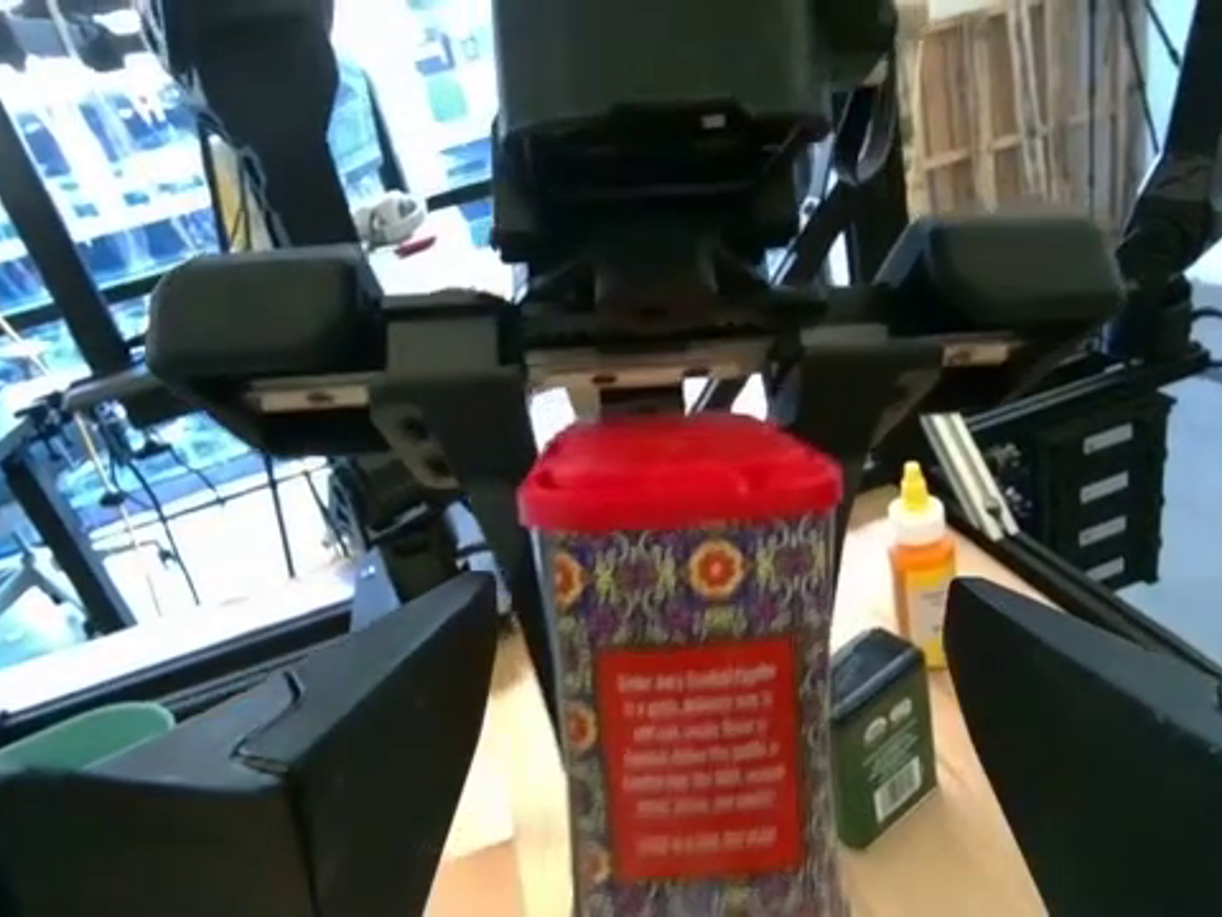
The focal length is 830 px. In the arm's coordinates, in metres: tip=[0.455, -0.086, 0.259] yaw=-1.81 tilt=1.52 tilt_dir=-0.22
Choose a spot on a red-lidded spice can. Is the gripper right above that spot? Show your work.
Red-lidded spice can: at (681, 648)
Spot straight below the gripper: (743, 731)
Gap right in the image ≈ -0.006 m
Gap up in the image ≈ 0.005 m
Image right, in the arm's axes = (cos(yaw), sin(yaw)) = (cos(-1.81), sin(-1.81)) = (-0.237, -0.972)
Image up, in the arm's axes = (-sin(yaw), cos(yaw)) = (0.972, -0.237)
Move = gap right * image right + gap up * image up = -0.006 * (-0.237, -0.972) + 0.005 * (0.972, -0.237) = (0.006, 0.005) m
Goal = tip + move = (0.455, -0.086) + (0.006, 0.005) = (0.461, -0.081) m
Distance to move = sqrt(0.006^2 + 0.005^2) = 0.008 m
Lined up (within 0.02 m)? 0.008 < 0.02, so yes
